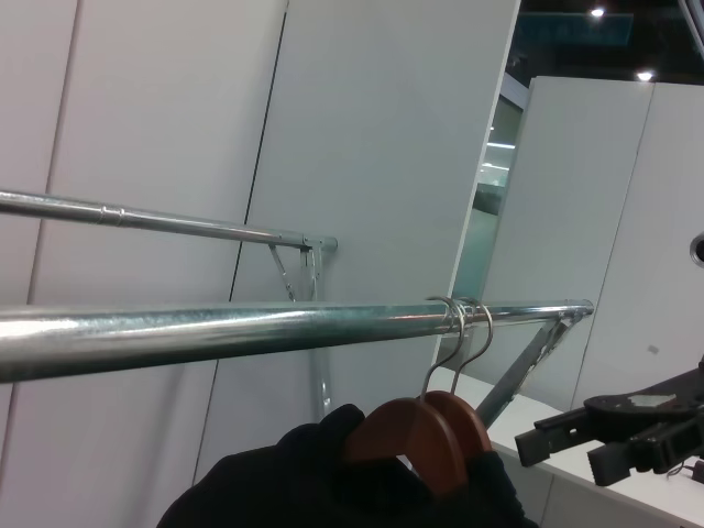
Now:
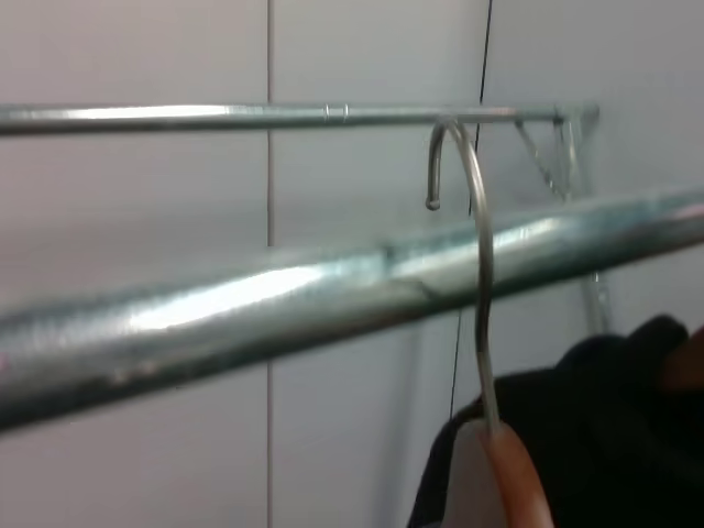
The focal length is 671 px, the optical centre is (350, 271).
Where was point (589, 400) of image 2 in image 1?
[290, 469]
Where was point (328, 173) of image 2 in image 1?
[94, 264]
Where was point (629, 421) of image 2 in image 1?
[316, 483]
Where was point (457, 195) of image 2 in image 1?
[215, 299]
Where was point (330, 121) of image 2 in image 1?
[106, 219]
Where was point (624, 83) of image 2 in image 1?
[357, 228]
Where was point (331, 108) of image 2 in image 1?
[108, 209]
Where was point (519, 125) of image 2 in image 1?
[272, 248]
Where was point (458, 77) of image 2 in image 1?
[227, 198]
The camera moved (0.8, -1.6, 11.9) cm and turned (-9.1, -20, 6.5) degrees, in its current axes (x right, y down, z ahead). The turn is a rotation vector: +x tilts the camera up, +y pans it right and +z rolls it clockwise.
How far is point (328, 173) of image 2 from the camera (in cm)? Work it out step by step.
In image 1: (94, 264)
Lens distortion: small
Corrected for the turn = (94, 264) rotated by (9.1, 20, -6.5) degrees = (333, 174)
Parallax in x = 333 - 328 = 5 px, too small to triangulate
Depth by eye ≈ 89.6 cm
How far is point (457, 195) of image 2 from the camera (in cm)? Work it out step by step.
In image 1: (215, 299)
Lens distortion: small
Corrected for the turn = (215, 299) rotated by (9.1, 20, -6.5) degrees = (450, 193)
Parallax in x = 450 - 457 = -7 px, too small to triangulate
Depth by eye ≈ 108.2 cm
